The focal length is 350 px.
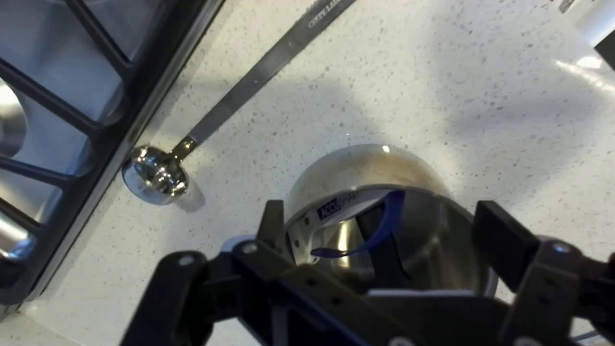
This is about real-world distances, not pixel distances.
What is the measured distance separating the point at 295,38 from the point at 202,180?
16.6 centimetres

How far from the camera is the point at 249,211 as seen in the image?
1.206 ft

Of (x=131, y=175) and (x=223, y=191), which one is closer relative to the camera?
(x=131, y=175)

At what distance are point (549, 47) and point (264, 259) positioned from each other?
0.975 feet

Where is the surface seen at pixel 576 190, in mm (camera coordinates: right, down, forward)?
(251, 15, 332)

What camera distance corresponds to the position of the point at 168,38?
28.5 cm

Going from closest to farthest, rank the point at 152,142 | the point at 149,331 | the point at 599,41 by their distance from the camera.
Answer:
the point at 149,331 < the point at 599,41 < the point at 152,142

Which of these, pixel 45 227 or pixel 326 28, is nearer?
pixel 326 28

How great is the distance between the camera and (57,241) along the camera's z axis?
373 millimetres

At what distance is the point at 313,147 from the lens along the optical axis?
332mm

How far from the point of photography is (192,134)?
1.097 feet

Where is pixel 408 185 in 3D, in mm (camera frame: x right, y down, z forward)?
(64, 7, 228)

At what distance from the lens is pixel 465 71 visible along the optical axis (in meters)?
0.294

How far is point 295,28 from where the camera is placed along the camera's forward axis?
0.288 metres

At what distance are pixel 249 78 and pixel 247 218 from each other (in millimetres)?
146

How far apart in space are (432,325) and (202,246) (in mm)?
343

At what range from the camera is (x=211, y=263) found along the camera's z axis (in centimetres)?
11.4

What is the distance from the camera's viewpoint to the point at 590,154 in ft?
1.040

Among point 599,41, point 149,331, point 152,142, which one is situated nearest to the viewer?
point 149,331

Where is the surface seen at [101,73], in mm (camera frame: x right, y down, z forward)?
(-186, -90, 314)

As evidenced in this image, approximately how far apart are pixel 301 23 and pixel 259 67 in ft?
0.165

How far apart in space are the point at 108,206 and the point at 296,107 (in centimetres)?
23.2

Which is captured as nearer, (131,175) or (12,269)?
(131,175)
